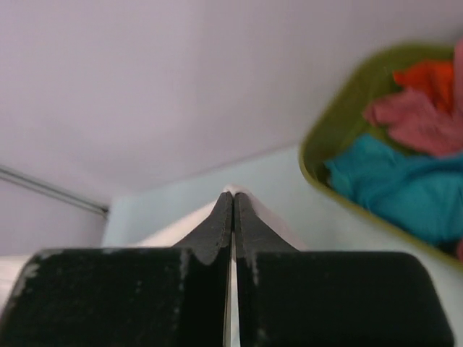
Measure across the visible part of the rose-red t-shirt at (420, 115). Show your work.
Actual size ≈ 9.3 cm
Opposite edges: (406, 145), (429, 99)
Apparent size = √((429 - 406)² + (145 - 99)²) = 51 px
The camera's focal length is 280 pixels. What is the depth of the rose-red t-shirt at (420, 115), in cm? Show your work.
Distance = focal length · actual size / apparent size = 280 · 9.3 / 51 = 51.1 cm
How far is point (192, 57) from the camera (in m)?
0.464
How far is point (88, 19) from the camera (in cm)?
40.9
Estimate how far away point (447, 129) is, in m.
0.454
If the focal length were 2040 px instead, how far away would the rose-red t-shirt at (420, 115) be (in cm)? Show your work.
Distance = focal length · actual size / apparent size = 2040 · 9.3 / 51 = 372.0 cm
